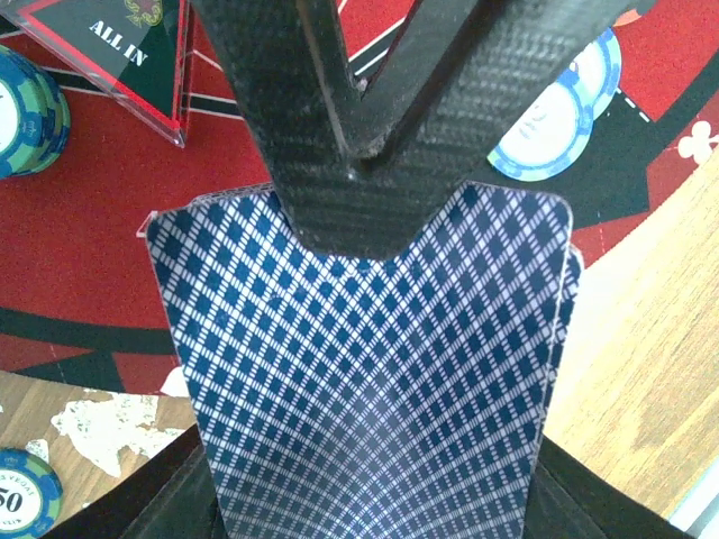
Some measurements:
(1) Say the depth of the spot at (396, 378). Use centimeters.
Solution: 6.8 centimeters
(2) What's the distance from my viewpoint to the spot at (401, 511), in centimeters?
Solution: 7.7 centimeters
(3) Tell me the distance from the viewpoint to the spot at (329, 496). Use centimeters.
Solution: 7.7 centimeters
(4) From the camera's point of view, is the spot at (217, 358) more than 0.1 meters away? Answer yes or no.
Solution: no
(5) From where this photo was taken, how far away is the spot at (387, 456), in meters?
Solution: 0.073 meters
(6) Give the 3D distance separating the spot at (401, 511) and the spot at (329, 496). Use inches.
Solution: 0.5 inches
